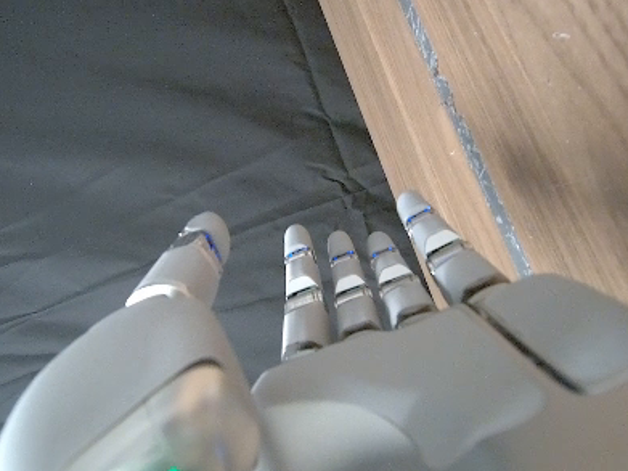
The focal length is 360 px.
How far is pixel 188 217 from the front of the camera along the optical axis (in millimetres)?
572

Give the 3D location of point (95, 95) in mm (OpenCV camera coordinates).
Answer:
(-391, -229, 627)

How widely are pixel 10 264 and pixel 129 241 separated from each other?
24.7cm

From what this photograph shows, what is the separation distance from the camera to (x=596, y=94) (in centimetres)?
13.5

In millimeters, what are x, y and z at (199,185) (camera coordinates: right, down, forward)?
(-187, -74, 576)

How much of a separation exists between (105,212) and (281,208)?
31.4cm

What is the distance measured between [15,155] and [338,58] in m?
0.61

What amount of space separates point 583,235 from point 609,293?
2.5 centimetres

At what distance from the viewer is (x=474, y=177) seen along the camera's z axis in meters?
0.25

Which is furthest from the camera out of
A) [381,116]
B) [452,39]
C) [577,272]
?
[381,116]

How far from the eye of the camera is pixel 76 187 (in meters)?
0.61

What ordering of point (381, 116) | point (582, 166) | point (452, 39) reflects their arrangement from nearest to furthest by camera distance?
point (582, 166) → point (452, 39) → point (381, 116)

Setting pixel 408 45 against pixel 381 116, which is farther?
pixel 381 116

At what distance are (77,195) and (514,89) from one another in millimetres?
673

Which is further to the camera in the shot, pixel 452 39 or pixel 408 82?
pixel 408 82

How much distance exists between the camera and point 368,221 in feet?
1.73

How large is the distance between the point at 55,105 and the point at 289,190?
472mm

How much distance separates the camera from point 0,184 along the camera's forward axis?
2.113 feet

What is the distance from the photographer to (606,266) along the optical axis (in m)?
0.16

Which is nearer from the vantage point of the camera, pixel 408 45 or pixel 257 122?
pixel 408 45

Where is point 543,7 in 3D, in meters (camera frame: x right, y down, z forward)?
(0.089, -0.081, 0.146)

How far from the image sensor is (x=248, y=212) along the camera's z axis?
21.95 inches

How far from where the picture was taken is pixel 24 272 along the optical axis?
617mm
